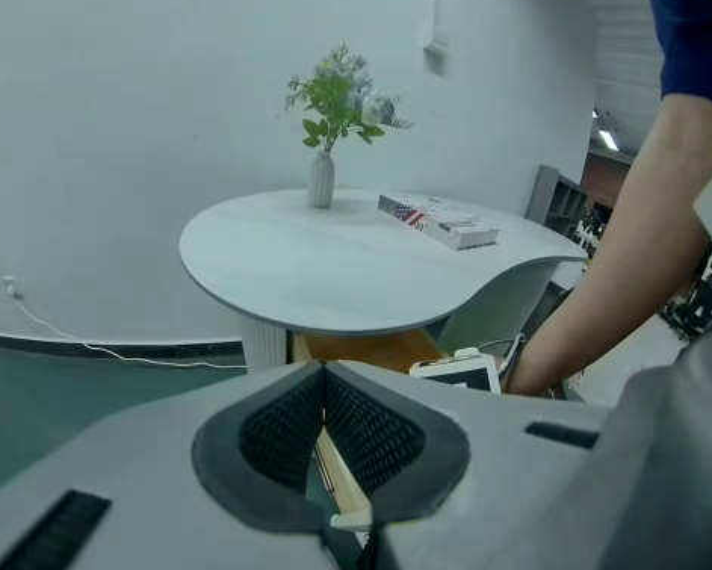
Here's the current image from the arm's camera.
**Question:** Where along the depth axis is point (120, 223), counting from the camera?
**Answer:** 46.1 centimeters

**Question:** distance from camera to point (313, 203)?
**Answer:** 48.8 centimeters

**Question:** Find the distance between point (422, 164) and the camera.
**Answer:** 79.5 centimeters

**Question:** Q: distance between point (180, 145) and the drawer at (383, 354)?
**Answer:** 73.9 centimeters

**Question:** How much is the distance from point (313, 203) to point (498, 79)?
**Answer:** 105.5 centimeters

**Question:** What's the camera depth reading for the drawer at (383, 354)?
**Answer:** 46.5 centimeters

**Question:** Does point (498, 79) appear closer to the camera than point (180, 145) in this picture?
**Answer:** No

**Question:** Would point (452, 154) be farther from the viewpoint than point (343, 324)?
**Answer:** Yes

